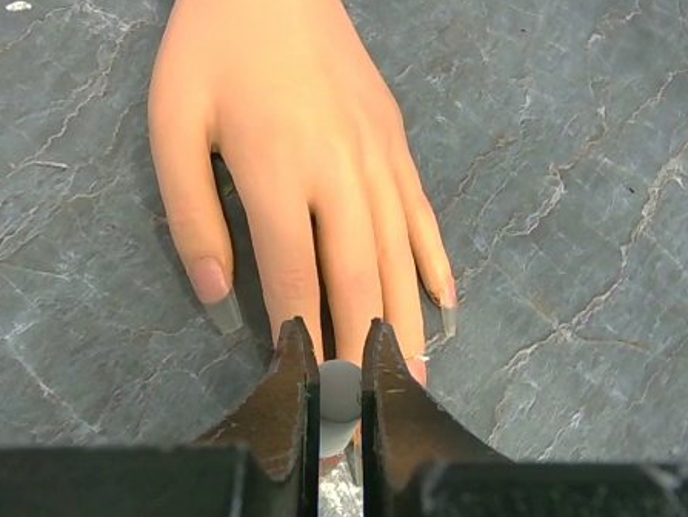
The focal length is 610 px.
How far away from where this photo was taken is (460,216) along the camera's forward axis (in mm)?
229

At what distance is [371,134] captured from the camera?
19.9 centimetres

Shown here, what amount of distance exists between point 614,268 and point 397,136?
0.105 meters

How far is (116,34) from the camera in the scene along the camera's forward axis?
221mm

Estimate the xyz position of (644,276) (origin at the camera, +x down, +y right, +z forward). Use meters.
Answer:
(0.007, 0.121, 0.241)

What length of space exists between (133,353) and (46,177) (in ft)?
0.212

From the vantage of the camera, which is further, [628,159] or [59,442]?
[628,159]

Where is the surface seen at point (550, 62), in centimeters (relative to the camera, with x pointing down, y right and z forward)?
(-8.9, 9.4, 27.3)

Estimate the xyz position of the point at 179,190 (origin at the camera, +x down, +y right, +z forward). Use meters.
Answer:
(-0.021, -0.050, 0.184)

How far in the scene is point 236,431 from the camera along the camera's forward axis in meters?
0.084

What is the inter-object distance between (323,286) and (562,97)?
15.1cm

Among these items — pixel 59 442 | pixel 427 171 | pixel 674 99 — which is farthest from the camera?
pixel 674 99

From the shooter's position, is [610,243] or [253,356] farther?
[610,243]

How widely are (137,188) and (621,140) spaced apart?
0.205 metres

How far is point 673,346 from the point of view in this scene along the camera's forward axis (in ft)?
0.760

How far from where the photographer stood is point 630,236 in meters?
0.247

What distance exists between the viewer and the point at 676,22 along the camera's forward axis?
308mm

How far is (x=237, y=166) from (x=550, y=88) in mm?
156

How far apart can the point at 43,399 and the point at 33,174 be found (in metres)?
0.072

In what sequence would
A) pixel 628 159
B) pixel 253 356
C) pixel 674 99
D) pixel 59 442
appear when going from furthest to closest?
pixel 674 99 → pixel 628 159 → pixel 253 356 → pixel 59 442

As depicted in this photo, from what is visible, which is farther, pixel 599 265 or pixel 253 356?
pixel 599 265

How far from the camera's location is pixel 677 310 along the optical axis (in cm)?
23.9

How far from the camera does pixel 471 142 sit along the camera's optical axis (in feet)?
0.801
